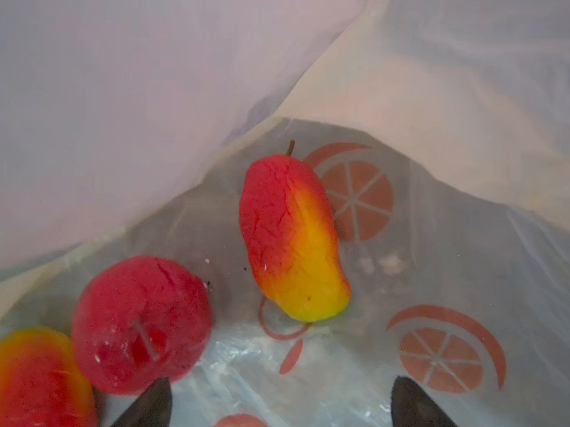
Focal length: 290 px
1. Find the real distance, not the image one, between the point at (292,244) and the round red bumpy toy fruit at (138,324). I need it in centimeters.
7.9 cm
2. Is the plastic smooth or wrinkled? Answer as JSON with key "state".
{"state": "wrinkled"}
3. depth of the surface at (355,384)
I need it in centimeters.
14.8 cm
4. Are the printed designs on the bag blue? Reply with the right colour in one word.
Orange
5. Tell me the distance from the viewpoint to the surface at (453,159). I need it in centimeters.
17.2 cm
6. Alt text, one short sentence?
Colourful toy-like fruits lie on a pale plastic bag with orange printed designs.
